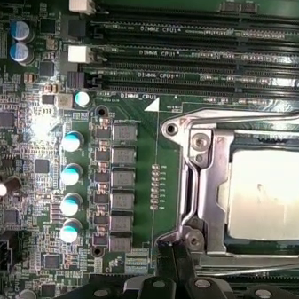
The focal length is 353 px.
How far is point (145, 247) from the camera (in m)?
0.171
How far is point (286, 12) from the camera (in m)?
0.160
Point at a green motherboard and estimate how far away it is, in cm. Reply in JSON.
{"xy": [6, 99], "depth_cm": 16.0}
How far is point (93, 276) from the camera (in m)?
0.170
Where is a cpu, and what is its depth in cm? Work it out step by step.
Location: (269, 193)
Opposite edges: (266, 240), (273, 150)
Size in pixels = √((273 - 266)² + (240 - 150)²) = 90 px
Real size ≈ 4.3 cm
Distance = focal length · real size / size in pixels = 353 · 4.3 / 90 = 16.9 cm
